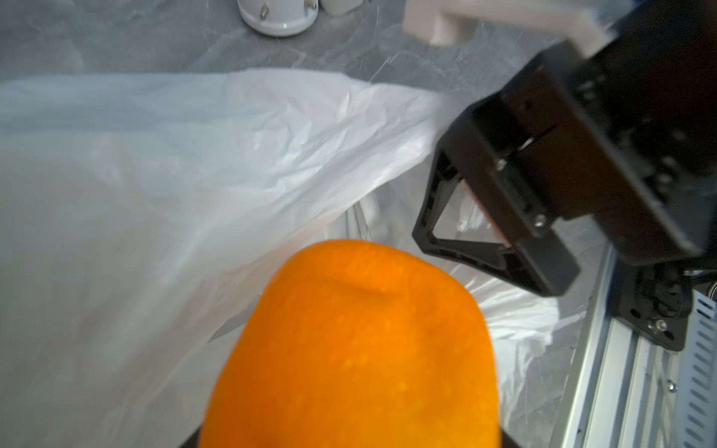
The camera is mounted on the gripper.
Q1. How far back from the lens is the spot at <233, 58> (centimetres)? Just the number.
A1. 26.6

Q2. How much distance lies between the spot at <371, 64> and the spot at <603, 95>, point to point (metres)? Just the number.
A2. 0.246

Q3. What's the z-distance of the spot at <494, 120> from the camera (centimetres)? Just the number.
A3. 8.6

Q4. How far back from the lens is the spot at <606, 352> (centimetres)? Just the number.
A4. 23.6

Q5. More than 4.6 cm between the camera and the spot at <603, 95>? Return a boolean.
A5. True

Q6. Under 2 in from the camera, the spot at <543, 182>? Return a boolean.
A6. False

